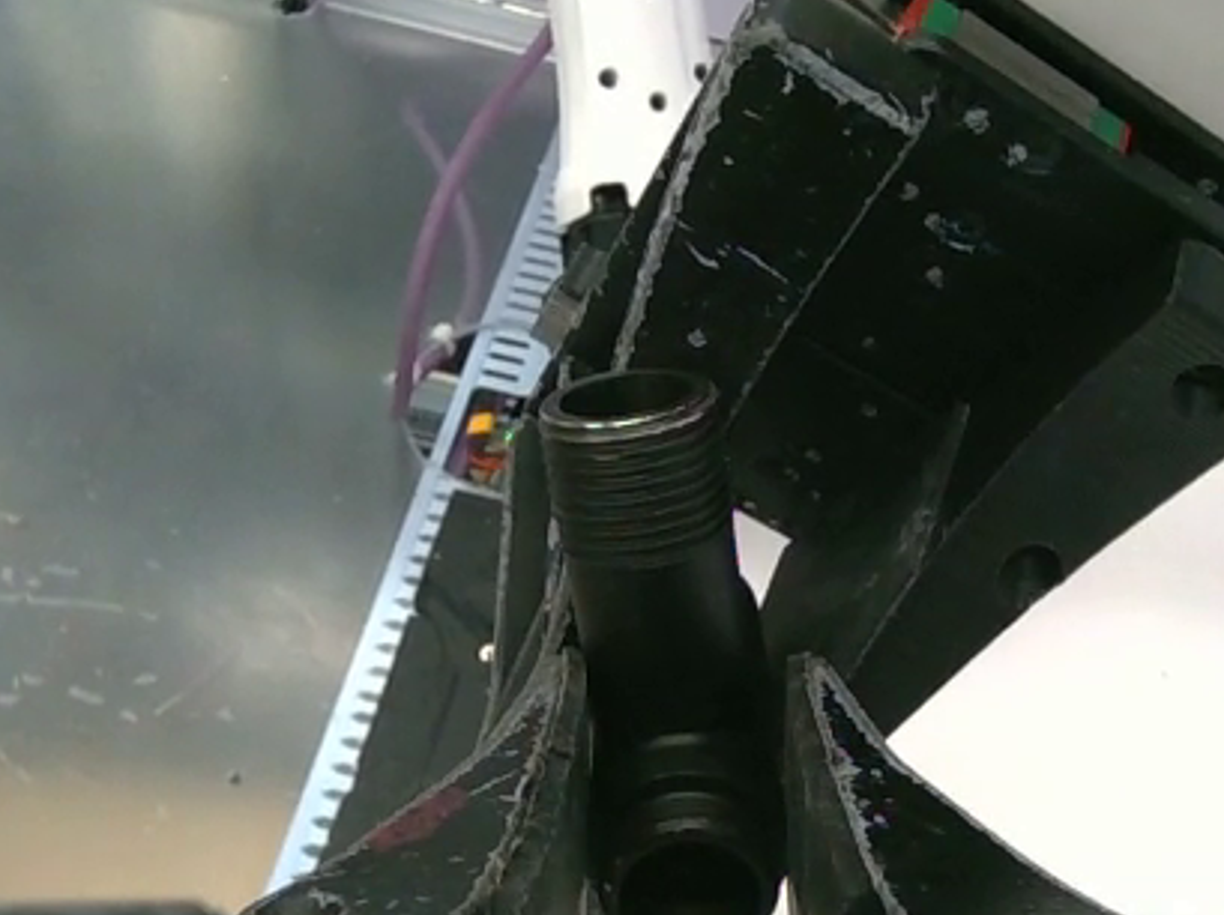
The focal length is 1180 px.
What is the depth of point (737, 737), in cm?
13.9
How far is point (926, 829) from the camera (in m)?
0.092
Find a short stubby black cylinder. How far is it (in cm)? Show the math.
Position in the image: (686, 719)
Opposite edges: (590, 674), (762, 652)
Apparent size = sqrt((762 - 590)^2 + (674 - 652)^2) = 173 px
Actual size ≈ 2.1 cm
Depth = focal length * actual size / apparent size = 1180 * 2.1 / 173 = 14.3 cm
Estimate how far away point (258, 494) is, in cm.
50.9
